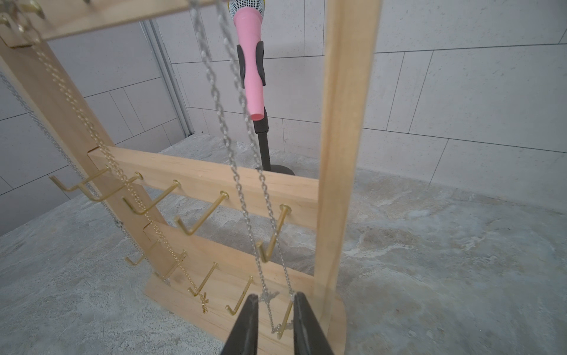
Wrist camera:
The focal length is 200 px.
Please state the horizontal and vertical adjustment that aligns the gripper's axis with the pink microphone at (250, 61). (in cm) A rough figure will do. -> left: 3 centimeters and up: 11 centimeters
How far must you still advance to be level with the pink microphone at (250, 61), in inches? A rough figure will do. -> roughly 9 inches
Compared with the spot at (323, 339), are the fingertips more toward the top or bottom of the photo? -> top
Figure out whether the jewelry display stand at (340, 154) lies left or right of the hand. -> right
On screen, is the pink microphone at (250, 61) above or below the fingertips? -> above
